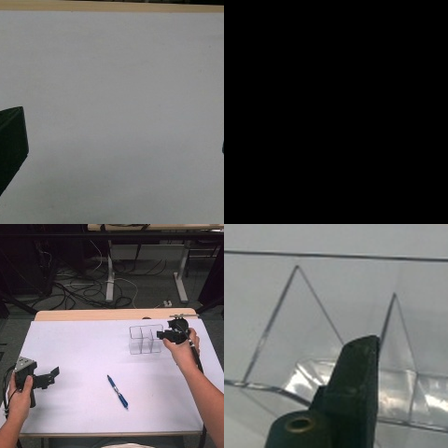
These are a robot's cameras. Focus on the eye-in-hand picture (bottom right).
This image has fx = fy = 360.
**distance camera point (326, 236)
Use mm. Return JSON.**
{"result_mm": 320}

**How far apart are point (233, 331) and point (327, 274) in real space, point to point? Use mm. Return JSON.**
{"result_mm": 54}

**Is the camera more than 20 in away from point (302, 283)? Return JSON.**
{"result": false}

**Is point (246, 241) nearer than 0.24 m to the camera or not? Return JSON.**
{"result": false}

